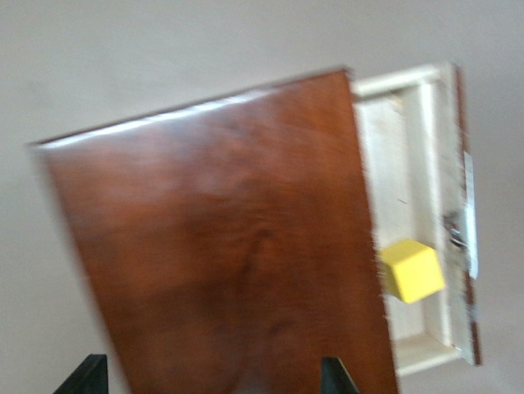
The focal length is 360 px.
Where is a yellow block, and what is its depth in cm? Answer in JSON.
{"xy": [412, 265], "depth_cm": 39.0}
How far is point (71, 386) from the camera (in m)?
0.123
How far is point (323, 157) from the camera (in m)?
0.304
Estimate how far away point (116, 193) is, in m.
0.292
